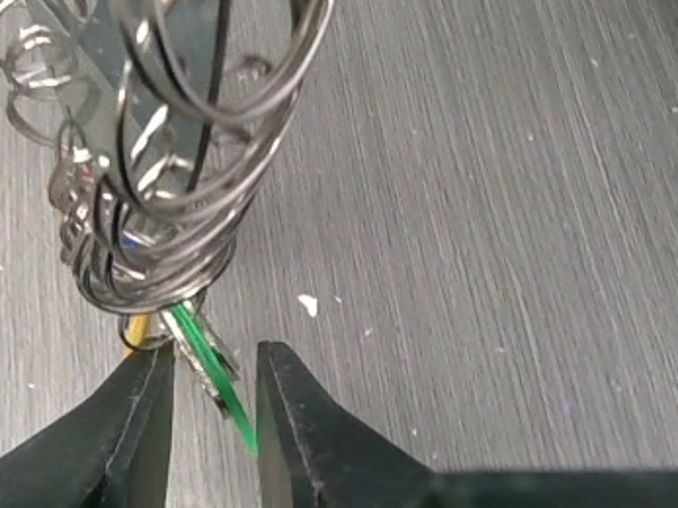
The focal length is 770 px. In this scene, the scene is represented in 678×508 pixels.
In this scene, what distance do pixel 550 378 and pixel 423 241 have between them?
0.078 meters

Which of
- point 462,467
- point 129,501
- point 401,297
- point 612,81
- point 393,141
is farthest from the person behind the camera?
point 612,81

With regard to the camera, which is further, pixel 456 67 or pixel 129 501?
pixel 456 67

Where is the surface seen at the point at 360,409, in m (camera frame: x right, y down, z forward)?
(0.008, 0.064, 0.320)

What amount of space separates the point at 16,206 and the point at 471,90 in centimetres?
22.0

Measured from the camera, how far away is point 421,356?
1.085 feet

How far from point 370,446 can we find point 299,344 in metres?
0.235

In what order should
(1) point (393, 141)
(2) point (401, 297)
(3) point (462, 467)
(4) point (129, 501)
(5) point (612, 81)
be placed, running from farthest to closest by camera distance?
1. (5) point (612, 81)
2. (1) point (393, 141)
3. (2) point (401, 297)
4. (3) point (462, 467)
5. (4) point (129, 501)

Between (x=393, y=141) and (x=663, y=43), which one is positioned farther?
(x=663, y=43)

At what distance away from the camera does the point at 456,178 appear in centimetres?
36.2

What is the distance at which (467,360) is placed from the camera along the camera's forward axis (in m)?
0.333

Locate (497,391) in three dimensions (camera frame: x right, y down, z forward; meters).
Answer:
(0.064, 0.057, 0.330)

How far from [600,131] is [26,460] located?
0.343 metres

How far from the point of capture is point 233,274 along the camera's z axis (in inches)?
13.14

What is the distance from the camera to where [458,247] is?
35.0 cm

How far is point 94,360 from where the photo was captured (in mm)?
314

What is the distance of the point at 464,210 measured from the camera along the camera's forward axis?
35.7 cm

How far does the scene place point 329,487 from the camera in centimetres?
7.7

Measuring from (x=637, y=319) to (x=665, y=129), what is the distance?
95 millimetres

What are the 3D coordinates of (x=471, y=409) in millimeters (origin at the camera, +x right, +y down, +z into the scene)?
(54, 64, 326)

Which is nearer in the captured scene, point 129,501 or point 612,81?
point 129,501

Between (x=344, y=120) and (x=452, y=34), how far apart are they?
72 mm

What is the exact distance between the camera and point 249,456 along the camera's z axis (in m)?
0.308
